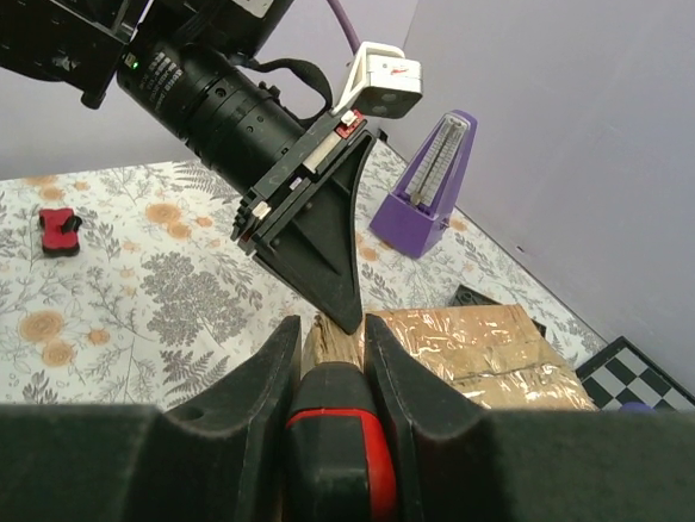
- depth from camera for pixel (237, 378)
In m, please. Tell me briefly.
- The camera is separated from pixel (237, 378) by 0.093 m.
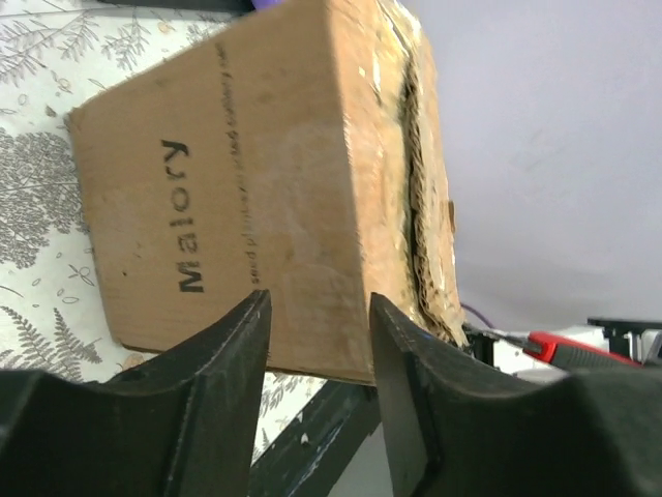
- depth from camera for pixel (610, 295)
In m, please. Tell me briefly.
- The camera is separated from pixel (610, 295) by 0.696 m.
